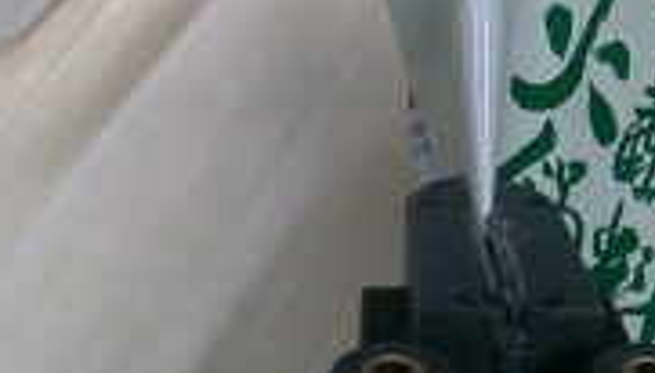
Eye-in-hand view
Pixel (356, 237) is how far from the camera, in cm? 17.3 cm.
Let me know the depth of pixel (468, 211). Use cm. 9.9 cm.
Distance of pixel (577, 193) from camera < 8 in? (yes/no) Yes.
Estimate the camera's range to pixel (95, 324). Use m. 0.163 m.
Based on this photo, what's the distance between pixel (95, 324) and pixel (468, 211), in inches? 3.7 in.
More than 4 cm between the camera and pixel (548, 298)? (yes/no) Yes.
